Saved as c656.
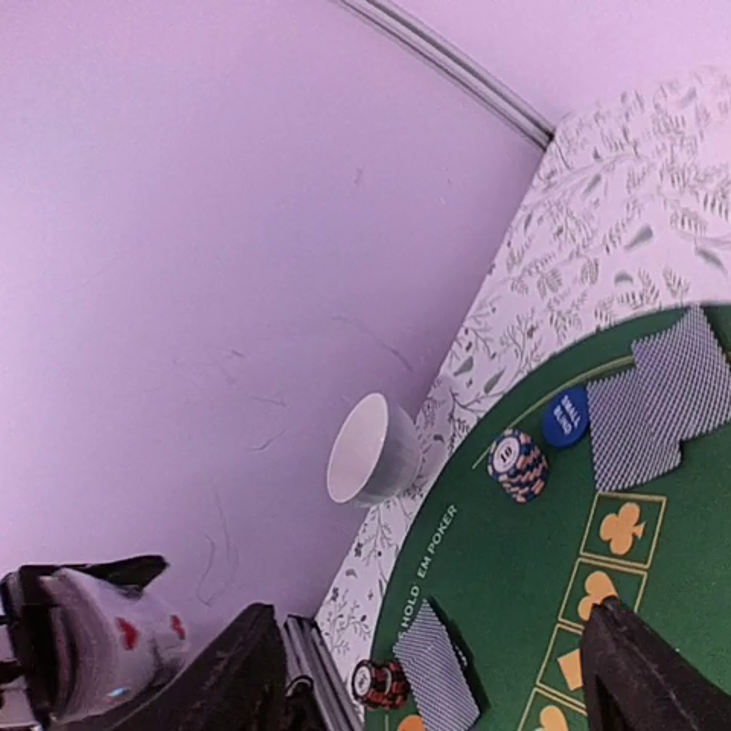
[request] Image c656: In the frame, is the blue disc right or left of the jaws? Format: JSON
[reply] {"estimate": "right"}
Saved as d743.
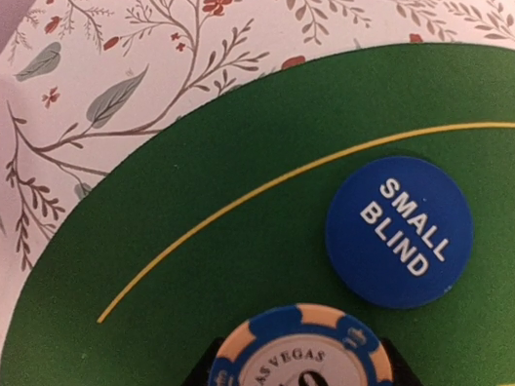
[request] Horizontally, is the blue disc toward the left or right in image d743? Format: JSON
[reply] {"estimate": "right"}
